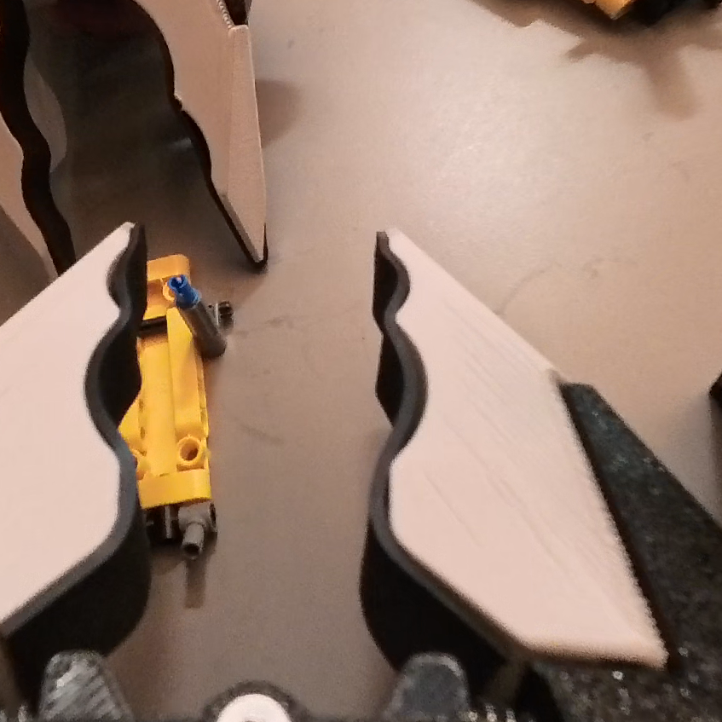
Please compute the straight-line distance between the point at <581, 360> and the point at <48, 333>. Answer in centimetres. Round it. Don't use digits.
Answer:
Thirteen centimetres.
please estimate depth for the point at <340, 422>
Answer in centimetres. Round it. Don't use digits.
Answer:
Eighteen centimetres.
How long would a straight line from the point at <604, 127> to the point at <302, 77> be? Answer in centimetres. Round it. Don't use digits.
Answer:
Ten centimetres.
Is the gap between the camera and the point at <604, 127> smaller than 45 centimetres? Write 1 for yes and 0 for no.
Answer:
1
